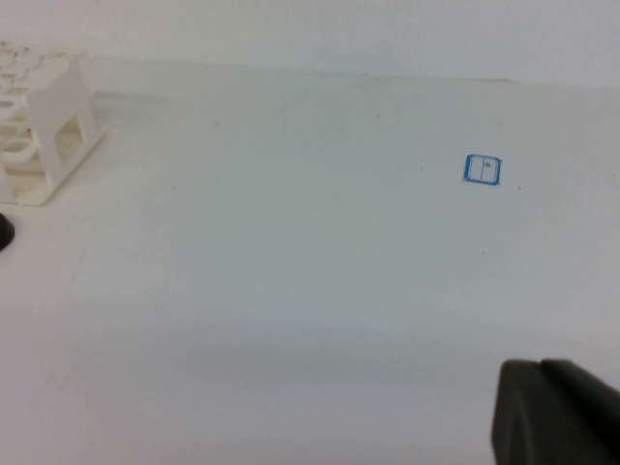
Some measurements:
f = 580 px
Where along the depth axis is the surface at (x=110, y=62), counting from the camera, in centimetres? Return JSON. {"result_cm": 58.7}
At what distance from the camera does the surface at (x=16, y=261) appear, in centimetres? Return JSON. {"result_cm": 36.2}
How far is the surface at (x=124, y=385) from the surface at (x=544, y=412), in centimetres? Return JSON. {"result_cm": 24.5}
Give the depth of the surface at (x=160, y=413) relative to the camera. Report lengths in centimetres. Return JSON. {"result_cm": 28.4}
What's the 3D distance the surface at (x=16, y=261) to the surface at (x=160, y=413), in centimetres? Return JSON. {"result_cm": 15.0}
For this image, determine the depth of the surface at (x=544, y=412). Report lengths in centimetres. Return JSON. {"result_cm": 9.1}
